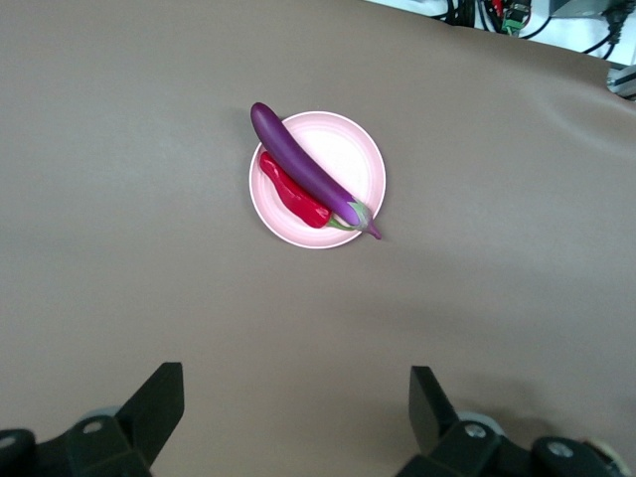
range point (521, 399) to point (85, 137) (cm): 79.4
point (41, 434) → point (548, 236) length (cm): 85.5
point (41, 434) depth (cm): 59.5
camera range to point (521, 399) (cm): 62.7
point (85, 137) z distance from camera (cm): 56.2
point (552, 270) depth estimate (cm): 61.3
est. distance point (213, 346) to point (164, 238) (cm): 18.2
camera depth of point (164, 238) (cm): 58.0
